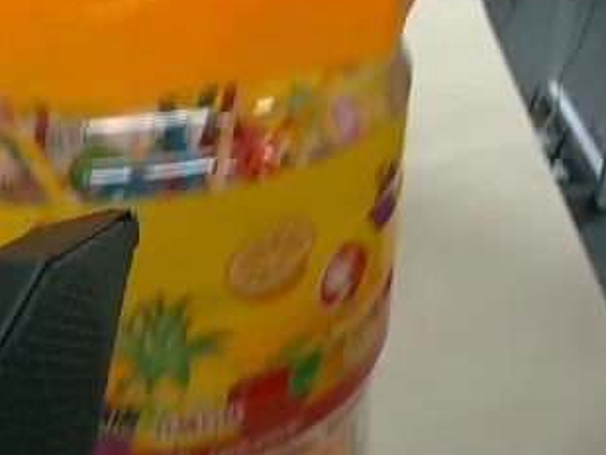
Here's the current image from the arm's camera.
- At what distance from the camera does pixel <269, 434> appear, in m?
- 0.169 m
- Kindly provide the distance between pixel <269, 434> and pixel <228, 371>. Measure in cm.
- 2.4 cm
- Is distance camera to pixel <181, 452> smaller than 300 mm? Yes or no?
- yes
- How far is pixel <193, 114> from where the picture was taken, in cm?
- 12.5 cm
